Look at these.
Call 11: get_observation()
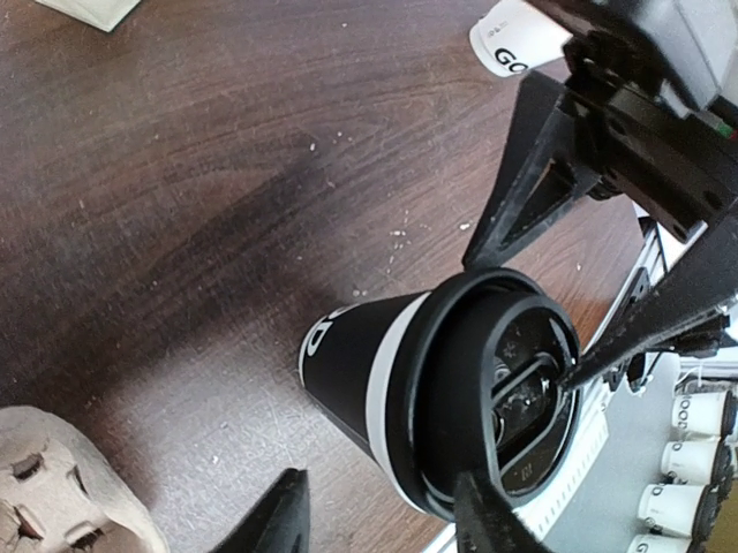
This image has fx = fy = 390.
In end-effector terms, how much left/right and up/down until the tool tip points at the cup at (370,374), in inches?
The move is 0.2 inches left and 0.5 inches up.
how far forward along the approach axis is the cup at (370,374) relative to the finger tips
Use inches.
1.4 inches in the pointing direction.
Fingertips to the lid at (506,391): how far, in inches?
The lid at (506,391) is 1.7 inches away.
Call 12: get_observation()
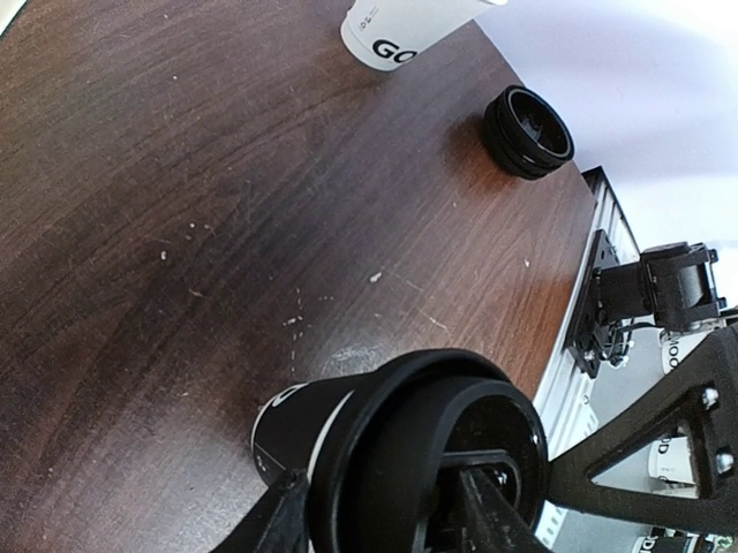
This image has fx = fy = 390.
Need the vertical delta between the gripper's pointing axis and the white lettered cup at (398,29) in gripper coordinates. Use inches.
6.2 inches up in the tool frame.
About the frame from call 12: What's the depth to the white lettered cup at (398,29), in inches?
It's roughly 9.1 inches from the lens.
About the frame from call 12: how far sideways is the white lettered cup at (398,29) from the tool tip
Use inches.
Roughly 0.4 inches right.
